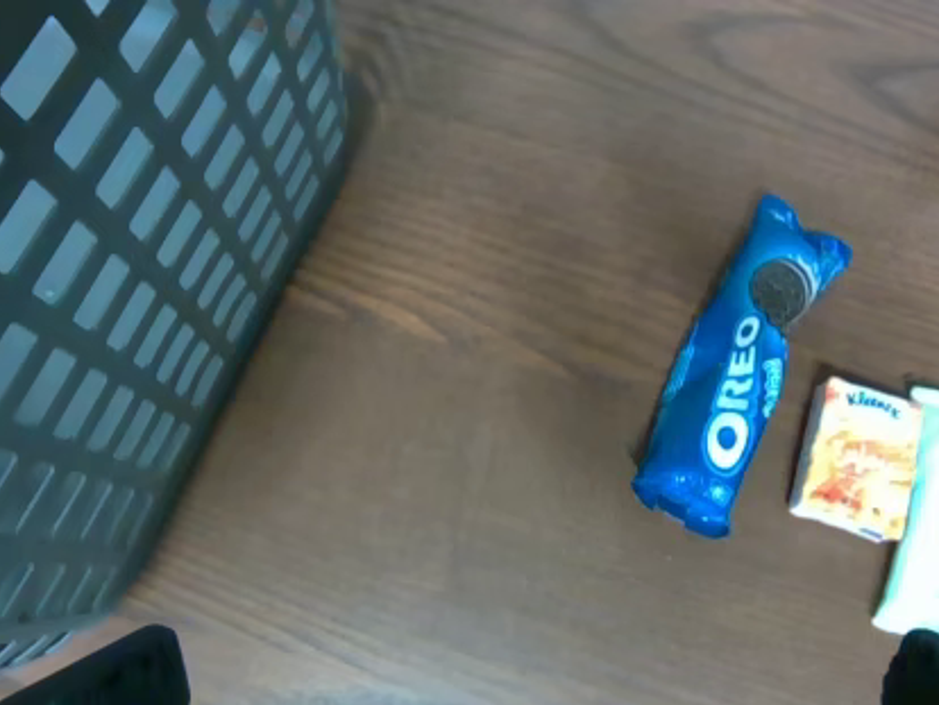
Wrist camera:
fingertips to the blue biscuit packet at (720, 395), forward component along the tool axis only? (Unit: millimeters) Still 273 millimeters.
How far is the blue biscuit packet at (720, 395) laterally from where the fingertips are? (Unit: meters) About 0.097 meters to the right, I think.
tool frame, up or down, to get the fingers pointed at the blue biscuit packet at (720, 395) Shift down.
